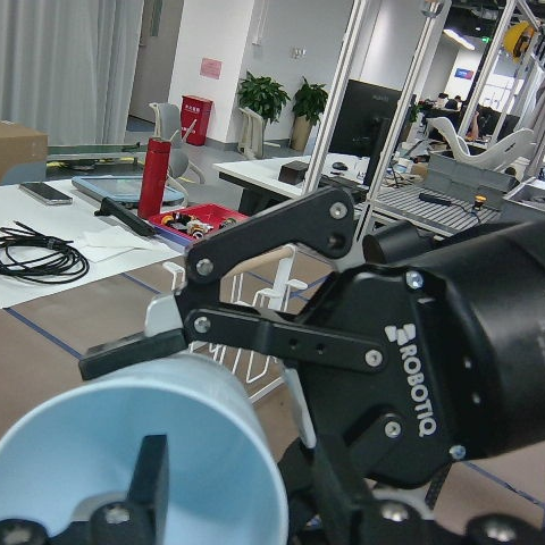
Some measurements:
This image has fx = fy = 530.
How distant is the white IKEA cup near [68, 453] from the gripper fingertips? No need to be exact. Approximately 8 centimetres
